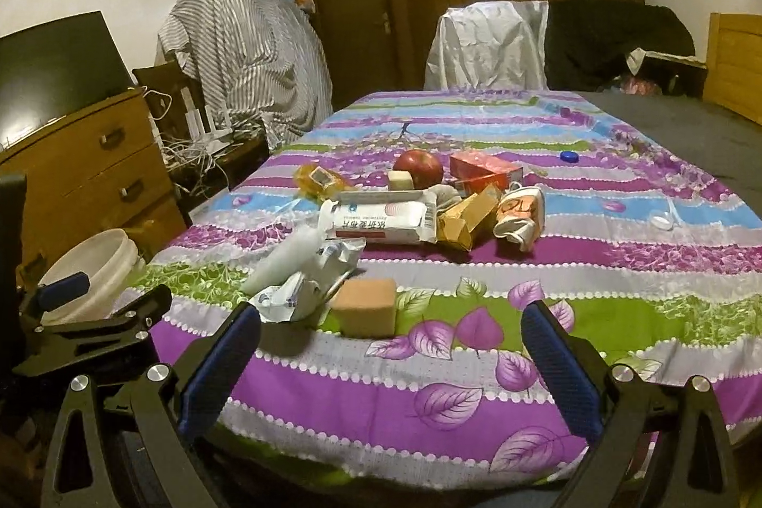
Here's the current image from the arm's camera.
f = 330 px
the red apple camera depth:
19 inches.
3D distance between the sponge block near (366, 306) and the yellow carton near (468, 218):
6 inches.
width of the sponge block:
2 inches.
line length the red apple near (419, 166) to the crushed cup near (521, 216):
8 inches.
